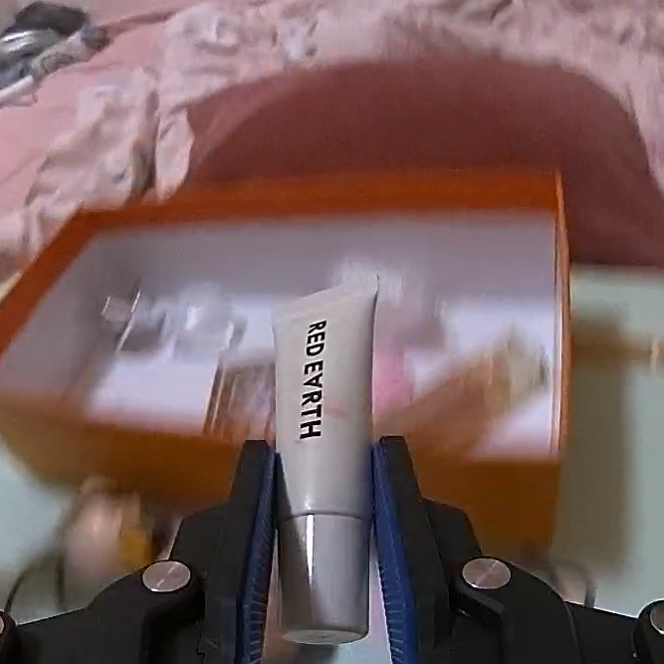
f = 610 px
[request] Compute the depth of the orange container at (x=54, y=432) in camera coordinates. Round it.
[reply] 21 centimetres
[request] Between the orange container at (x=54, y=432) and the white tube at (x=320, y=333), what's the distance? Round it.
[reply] 14 centimetres
